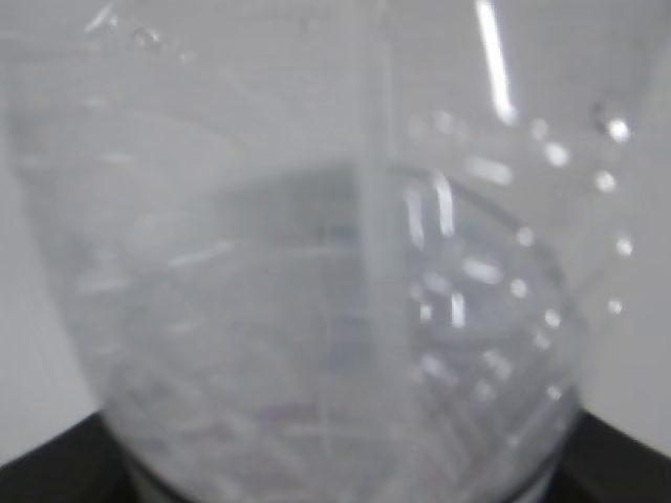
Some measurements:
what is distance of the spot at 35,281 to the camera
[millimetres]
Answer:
About 335 mm.
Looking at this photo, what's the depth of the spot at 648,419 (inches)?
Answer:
Estimated at 9.7 in.
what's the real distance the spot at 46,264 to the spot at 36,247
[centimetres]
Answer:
Close to 1.3 cm.
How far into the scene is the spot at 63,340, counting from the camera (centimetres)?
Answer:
Roughly 36.0 cm.
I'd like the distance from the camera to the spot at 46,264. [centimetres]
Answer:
That's 34.1 cm.
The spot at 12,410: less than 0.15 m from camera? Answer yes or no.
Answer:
no
